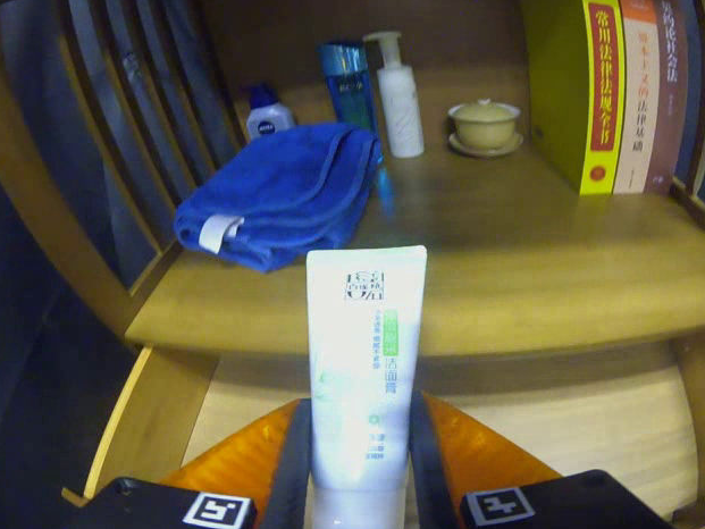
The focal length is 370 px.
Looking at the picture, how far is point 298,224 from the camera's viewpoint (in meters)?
0.299

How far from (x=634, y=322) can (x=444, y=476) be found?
208 millimetres

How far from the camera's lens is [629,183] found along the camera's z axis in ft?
0.981

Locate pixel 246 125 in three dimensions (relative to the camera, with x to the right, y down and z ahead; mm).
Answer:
(-144, -215, 457)

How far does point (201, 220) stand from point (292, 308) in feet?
0.447

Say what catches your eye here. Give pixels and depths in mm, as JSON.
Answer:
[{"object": "small blue-capped bottle", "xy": [268, 112], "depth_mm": 439}, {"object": "open wooden drawer", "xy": [601, 425], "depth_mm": 253}, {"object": "blue bottle", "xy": [346, 84], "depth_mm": 377}, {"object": "white pump bottle", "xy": [400, 101], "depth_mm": 404}, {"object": "saucer", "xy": [486, 148], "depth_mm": 393}, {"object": "white tube", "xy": [362, 368], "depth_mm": 119}]

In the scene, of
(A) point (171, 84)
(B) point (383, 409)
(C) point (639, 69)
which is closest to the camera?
(B) point (383, 409)

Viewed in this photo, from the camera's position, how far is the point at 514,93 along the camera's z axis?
1.330 feet

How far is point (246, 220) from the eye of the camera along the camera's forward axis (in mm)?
314

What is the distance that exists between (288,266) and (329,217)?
0.207ft

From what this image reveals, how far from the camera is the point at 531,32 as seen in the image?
320 millimetres

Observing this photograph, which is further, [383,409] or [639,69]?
[639,69]

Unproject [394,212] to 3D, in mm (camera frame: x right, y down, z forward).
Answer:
(41, -58, 359)

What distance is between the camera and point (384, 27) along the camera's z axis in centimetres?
37.2

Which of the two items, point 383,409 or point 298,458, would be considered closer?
point 298,458

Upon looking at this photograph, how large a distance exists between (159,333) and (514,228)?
32.7 cm

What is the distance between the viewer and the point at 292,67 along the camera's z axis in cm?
42.7

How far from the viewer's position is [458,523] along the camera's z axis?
5.9 cm
